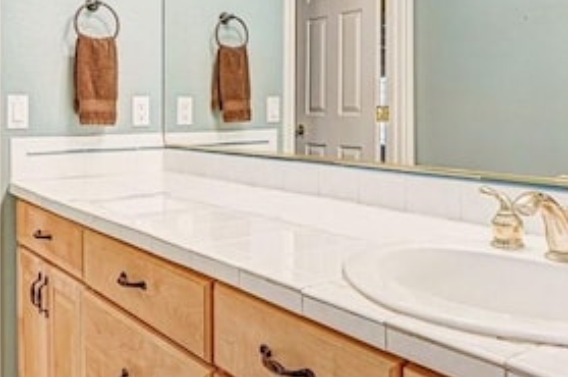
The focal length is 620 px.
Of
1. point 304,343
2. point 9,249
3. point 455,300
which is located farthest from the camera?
point 9,249

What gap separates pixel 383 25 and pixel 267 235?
62cm

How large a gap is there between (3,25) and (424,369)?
71.0 inches

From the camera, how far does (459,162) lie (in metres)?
1.36

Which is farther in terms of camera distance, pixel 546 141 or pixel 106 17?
pixel 106 17

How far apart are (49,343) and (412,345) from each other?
137 cm

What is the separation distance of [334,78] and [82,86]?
0.94 m

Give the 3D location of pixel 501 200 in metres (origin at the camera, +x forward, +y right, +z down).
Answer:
(1.13, 0.39, 0.02)

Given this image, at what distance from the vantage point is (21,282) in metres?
2.05

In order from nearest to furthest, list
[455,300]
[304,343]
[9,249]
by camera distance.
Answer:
[304,343]
[455,300]
[9,249]

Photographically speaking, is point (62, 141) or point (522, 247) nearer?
point (522, 247)

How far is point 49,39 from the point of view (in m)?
2.09

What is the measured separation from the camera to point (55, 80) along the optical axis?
212 centimetres

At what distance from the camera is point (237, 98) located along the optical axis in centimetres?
209

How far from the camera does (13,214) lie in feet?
6.85

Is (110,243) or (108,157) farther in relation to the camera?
(108,157)

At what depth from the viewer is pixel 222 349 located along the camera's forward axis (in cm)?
109

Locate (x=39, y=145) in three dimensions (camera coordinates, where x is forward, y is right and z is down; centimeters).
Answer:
(212, -84, -15)

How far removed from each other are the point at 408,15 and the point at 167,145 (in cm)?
119

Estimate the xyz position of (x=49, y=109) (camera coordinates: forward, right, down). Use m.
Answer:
(2.12, -0.81, -0.28)

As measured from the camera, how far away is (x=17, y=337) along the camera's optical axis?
216 centimetres

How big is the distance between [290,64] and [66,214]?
30.1 inches

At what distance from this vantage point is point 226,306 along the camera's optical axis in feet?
3.53
